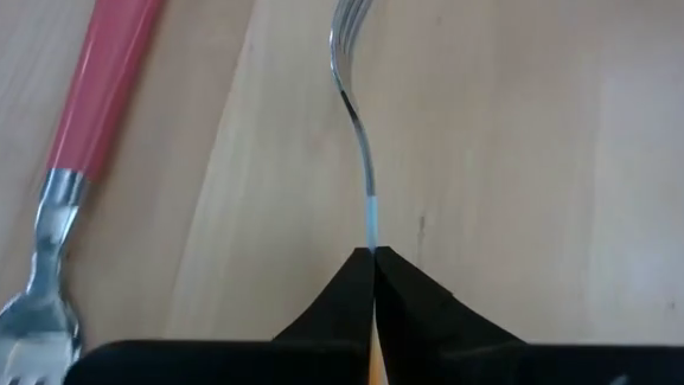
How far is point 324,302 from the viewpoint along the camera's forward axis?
0.071m

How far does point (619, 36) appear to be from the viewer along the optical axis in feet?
0.550

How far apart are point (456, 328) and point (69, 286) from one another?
0.108 m

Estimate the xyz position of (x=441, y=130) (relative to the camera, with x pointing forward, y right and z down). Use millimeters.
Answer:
(142, 36, -23)

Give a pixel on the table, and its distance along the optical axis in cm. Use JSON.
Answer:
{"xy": [521, 156], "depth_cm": 14.6}

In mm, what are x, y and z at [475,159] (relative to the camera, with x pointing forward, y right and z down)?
(142, 49, -12)

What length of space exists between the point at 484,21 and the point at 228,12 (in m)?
0.100

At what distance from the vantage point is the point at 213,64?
129 millimetres

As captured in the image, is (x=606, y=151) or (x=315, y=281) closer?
(x=315, y=281)

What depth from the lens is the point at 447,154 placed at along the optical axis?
0.461ft

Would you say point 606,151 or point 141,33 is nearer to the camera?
point 141,33

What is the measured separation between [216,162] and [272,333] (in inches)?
2.23

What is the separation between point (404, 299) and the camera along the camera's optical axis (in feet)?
0.242

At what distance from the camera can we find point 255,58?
133 mm

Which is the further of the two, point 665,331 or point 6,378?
point 665,331

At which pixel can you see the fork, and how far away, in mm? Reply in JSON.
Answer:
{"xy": [366, 160], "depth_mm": 133}

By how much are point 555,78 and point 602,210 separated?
2.18 inches

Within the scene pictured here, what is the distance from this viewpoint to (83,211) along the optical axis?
113 mm

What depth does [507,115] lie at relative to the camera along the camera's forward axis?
14.9 centimetres
